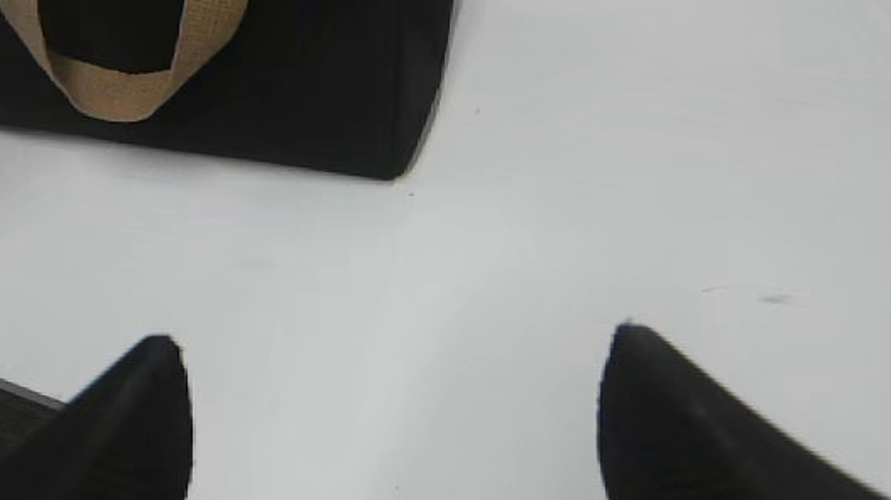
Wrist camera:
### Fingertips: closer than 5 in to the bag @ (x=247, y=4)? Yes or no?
No.

